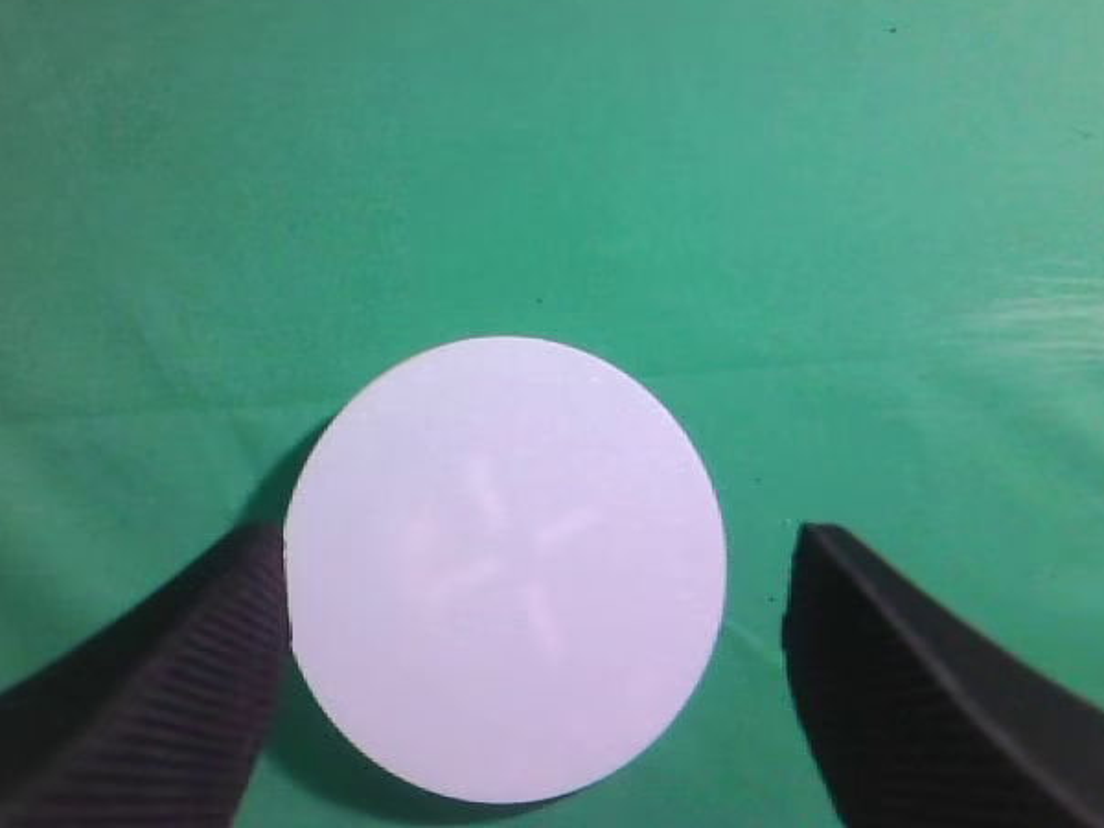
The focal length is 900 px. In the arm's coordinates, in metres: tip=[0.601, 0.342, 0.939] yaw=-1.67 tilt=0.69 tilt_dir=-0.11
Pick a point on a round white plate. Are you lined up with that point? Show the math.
Round white plate: at (505, 529)
Going straight down, the gripper lands at: (533, 623)
Error right in the picture ~ -0.007 m
Error up in the picture ~ 0.023 m
Picture right, in the arm's axes = (cos(yaw), sin(yaw)) = (cos(-1.67), sin(-1.67)) = (-0.099, -0.995)
Picture up, in the arm's axes = (-sin(yaw), cos(yaw)) = (0.995, -0.099)
Move = error right * picture right + error up * picture up = -0.007 * (-0.099, -0.995) + 0.023 * (0.995, -0.099) = (0.024, 0.005) m
Goal = tip + move = (0.601, 0.342) + (0.024, 0.005) = (0.625, 0.347) m
Length of the move = sqrt(0.024**2 + 0.005**2) = 0.025 m
Lined up (within 0.02 m)? 0.025 >= 0.02, so no
